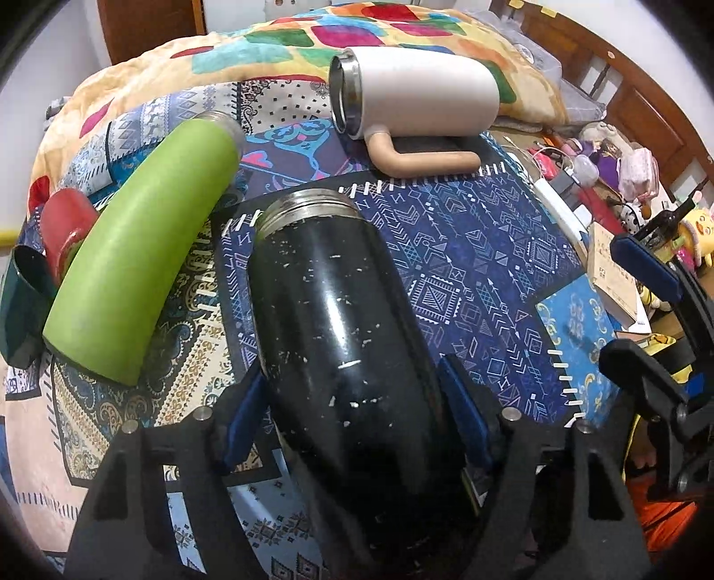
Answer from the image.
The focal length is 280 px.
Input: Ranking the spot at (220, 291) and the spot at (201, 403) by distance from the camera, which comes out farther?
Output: The spot at (220, 291)
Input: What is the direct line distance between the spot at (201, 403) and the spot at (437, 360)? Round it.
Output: Roughly 13cm
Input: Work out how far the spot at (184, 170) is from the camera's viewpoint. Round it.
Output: Roughly 12cm
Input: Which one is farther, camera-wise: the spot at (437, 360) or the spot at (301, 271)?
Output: The spot at (437, 360)
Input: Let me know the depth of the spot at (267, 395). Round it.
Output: Roughly 10cm
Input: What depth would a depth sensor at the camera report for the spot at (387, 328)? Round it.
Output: Roughly 8cm
